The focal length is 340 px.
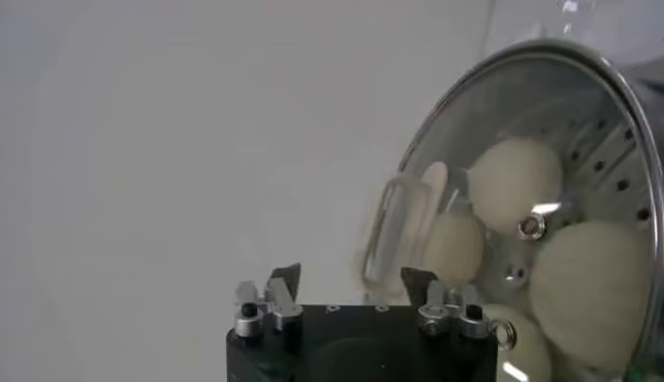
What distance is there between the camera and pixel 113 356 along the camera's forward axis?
51.0cm

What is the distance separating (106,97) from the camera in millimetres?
548

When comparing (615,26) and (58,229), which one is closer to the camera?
(615,26)

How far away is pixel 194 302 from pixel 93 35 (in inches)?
18.24

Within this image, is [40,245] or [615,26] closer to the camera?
[615,26]

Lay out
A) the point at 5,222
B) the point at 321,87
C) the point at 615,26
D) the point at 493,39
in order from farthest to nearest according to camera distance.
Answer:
the point at 493,39, the point at 321,87, the point at 5,222, the point at 615,26

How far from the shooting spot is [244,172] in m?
0.595

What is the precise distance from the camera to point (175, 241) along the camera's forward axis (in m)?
0.551

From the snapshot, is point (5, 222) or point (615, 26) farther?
point (5, 222)

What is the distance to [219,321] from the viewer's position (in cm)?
55.3

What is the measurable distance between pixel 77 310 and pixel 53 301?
3.5 centimetres

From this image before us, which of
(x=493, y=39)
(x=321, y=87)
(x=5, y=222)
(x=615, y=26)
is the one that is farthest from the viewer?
(x=493, y=39)

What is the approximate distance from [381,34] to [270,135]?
327 millimetres

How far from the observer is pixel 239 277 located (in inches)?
22.42

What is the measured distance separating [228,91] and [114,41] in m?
0.195

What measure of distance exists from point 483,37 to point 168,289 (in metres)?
0.829

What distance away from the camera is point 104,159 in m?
0.539

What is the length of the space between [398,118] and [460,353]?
609mm

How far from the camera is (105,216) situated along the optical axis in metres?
0.530

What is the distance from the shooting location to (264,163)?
607 millimetres

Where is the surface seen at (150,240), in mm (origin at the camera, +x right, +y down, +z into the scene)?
(-289, 69, 542)

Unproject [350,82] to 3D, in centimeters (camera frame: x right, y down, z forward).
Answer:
(3.6, -22.6, 67.7)

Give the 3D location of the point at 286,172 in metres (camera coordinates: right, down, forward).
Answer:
(-0.081, -0.043, 0.616)
